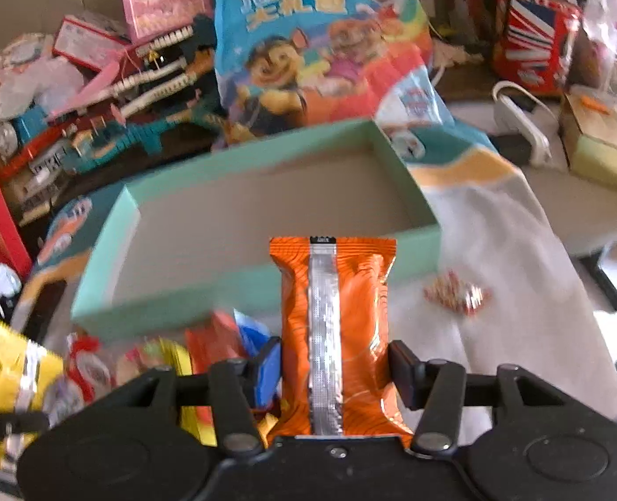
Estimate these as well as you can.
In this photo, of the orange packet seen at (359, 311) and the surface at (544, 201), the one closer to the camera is the orange packet seen at (359, 311).
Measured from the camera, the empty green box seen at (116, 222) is 40.7 centimeters away.
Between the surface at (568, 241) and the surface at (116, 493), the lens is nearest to the surface at (116, 493).
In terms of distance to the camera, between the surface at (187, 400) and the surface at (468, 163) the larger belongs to the surface at (468, 163).
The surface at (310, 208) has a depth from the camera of 39.0 centimeters.
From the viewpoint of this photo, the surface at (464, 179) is 37.8 centimeters away.
